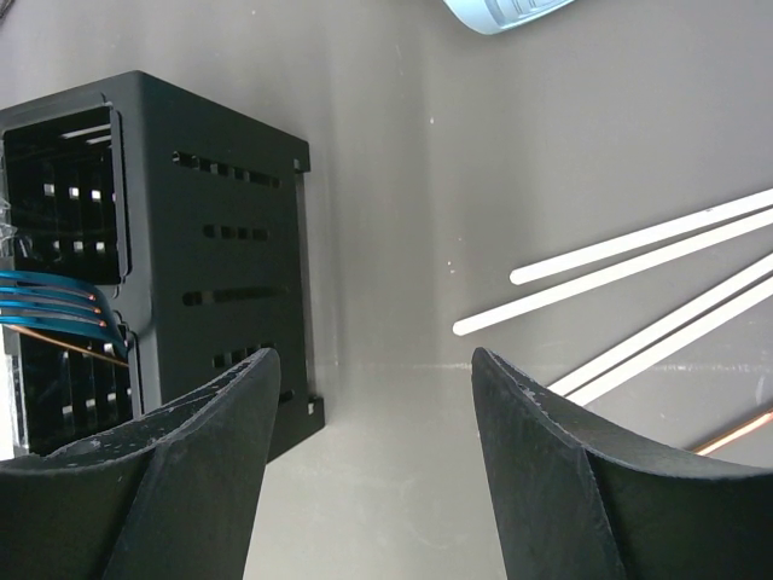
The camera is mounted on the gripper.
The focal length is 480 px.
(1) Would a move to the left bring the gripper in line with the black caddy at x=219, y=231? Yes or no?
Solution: yes
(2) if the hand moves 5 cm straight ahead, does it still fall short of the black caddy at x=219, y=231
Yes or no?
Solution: yes
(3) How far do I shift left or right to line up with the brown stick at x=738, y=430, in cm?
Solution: right 17.4 cm
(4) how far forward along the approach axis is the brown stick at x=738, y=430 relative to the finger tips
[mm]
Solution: approximately 14 mm
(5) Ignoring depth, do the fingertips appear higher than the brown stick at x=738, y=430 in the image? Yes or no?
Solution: yes
